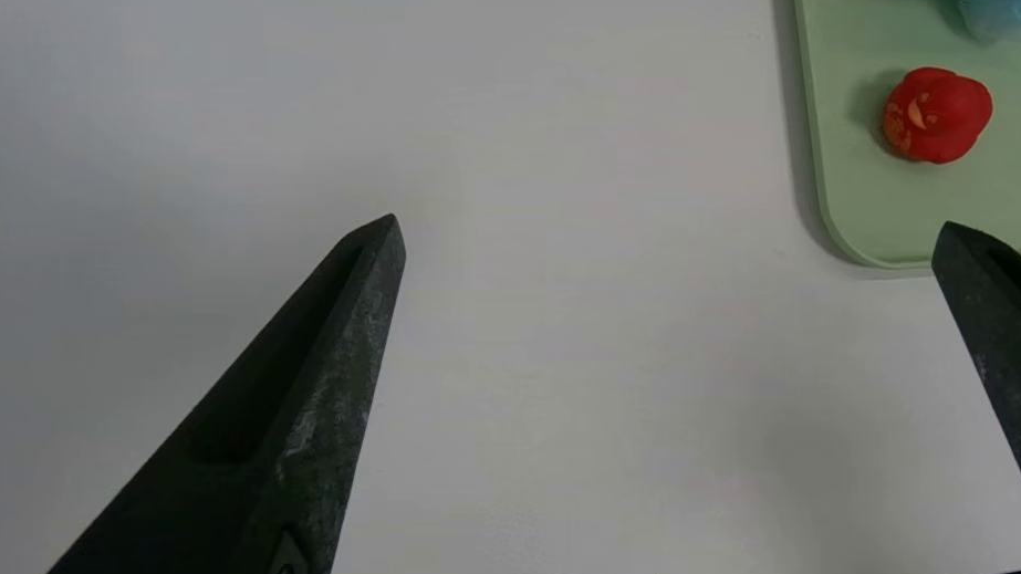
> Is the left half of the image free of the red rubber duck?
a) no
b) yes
b
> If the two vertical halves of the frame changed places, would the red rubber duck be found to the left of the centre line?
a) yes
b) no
a
